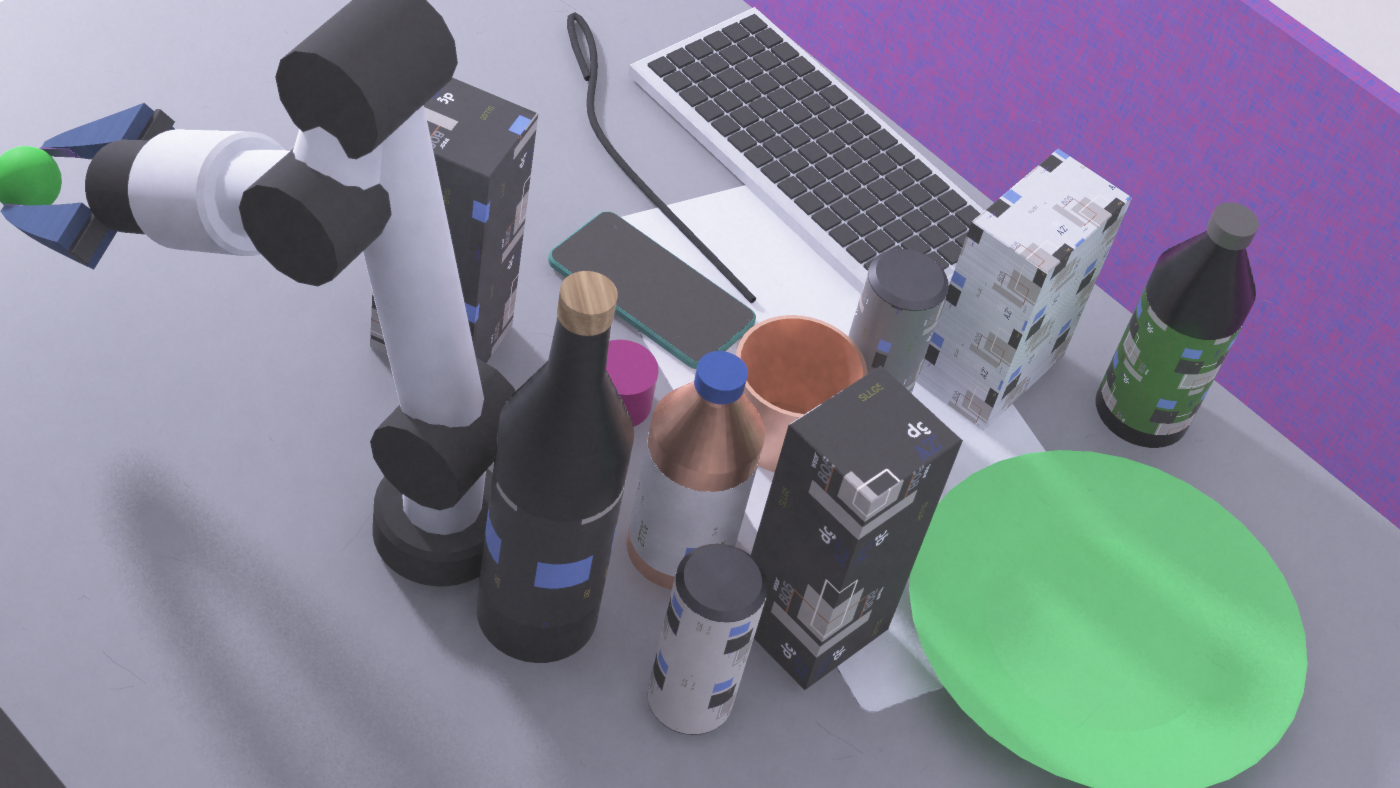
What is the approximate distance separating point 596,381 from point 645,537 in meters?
0.218

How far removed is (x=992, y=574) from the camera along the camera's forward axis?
4.612ft

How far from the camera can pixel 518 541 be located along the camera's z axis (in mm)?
1229

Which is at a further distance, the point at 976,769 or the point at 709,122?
the point at 709,122

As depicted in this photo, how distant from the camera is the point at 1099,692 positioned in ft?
4.463

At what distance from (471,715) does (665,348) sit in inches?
12.63

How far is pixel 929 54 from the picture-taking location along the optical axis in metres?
1.955

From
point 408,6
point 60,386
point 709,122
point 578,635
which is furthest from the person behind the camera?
point 709,122

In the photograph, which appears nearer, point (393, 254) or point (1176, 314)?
point (393, 254)

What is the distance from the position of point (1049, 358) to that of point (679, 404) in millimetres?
353

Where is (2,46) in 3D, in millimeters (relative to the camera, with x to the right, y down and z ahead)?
(-515, -256, 1585)

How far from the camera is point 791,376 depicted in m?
1.457

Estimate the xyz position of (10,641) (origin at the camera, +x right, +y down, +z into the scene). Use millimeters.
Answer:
(-409, 147, 1275)

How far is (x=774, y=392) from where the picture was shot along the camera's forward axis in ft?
4.807

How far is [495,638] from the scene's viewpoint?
1316 millimetres

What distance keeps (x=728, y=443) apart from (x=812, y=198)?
36.4 cm

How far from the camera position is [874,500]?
1.182 metres

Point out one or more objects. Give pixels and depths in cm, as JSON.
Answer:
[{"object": "phone", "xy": [655, 288], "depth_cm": 151.6}, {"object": "keyboard", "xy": [808, 146], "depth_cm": 161.7}]
